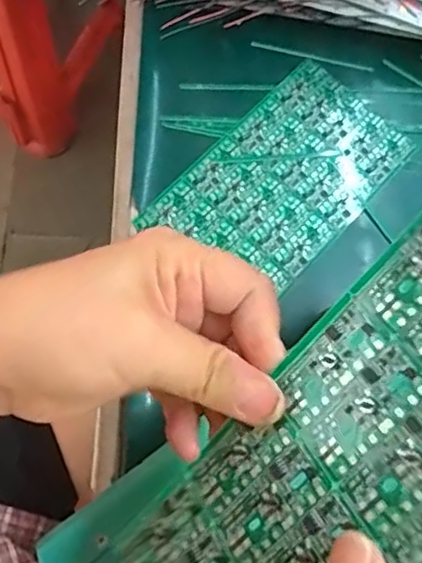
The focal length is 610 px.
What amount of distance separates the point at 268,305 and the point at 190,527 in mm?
88

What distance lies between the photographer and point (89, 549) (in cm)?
29.2

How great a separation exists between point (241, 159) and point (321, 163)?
57 millimetres

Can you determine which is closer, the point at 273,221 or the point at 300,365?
the point at 300,365

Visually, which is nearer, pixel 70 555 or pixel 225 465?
pixel 225 465

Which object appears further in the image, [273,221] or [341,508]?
[273,221]

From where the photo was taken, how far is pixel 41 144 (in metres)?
1.235

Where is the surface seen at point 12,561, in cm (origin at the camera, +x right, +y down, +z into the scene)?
(-14.2, 19.5, 44.8)

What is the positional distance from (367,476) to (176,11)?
0.363m

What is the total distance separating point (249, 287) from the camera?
237 millimetres

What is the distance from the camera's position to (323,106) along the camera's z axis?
1.459ft

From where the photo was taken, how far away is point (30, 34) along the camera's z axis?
0.950 meters

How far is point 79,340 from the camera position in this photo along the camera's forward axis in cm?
21.5

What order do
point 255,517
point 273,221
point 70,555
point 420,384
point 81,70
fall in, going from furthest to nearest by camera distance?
point 81,70, point 273,221, point 70,555, point 255,517, point 420,384

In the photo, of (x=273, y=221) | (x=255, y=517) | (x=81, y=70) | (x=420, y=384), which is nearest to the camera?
(x=420, y=384)

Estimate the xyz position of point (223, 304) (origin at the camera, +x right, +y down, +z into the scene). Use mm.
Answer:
(4, 8, 239)

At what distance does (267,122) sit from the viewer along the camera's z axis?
434 millimetres

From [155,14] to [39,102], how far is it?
760 mm

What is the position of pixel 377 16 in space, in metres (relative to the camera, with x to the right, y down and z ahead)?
(0.123, -0.195, 0.437)

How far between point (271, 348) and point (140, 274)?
5.6 cm

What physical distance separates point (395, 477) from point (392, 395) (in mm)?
24

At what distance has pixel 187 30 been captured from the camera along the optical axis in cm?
44.5

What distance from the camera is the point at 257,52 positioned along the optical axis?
451 mm
